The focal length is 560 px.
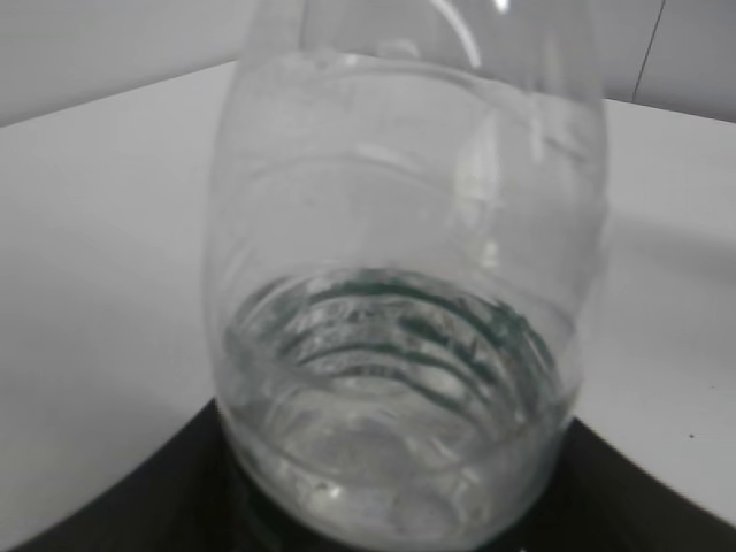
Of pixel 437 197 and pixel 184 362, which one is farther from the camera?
pixel 437 197

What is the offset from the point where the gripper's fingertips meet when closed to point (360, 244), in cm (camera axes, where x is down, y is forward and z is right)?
(-4.2, 15.9, -0.6)

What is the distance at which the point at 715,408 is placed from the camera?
0.653 ft

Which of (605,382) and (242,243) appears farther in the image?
(242,243)

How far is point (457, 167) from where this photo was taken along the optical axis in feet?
1.178

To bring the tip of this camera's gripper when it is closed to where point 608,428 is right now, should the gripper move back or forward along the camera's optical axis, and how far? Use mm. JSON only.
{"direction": "forward", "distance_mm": 67}

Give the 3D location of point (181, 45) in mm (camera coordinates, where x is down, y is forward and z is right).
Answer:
(-195, 525, -172)

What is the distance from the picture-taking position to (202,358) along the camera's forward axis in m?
0.209

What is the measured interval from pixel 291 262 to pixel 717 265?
210 mm

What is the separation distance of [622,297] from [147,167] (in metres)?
0.271

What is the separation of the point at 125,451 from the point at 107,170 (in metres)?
0.212

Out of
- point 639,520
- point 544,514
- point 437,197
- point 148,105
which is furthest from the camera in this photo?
point 148,105

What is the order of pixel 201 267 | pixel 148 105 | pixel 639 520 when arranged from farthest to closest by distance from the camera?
pixel 148 105
pixel 201 267
pixel 639 520

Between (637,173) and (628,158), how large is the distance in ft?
0.083

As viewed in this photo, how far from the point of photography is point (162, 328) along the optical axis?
0.725ft

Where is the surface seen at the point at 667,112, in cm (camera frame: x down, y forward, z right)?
(-12.7, 50.0, 26.2)

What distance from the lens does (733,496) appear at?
16.9 cm

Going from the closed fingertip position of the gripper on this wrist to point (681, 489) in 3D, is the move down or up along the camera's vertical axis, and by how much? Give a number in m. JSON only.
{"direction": "down", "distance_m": 0.033}

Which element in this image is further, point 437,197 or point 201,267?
point 437,197

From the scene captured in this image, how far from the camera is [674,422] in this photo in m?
0.192

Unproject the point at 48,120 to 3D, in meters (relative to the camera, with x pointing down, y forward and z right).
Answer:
(-0.094, 0.393, -0.219)

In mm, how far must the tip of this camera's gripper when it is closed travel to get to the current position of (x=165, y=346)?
121

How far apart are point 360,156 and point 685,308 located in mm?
193

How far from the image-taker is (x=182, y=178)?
1.095 ft

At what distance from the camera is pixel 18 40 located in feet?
1.309

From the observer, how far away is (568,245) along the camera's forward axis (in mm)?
289

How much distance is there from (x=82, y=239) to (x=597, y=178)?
0.978 ft
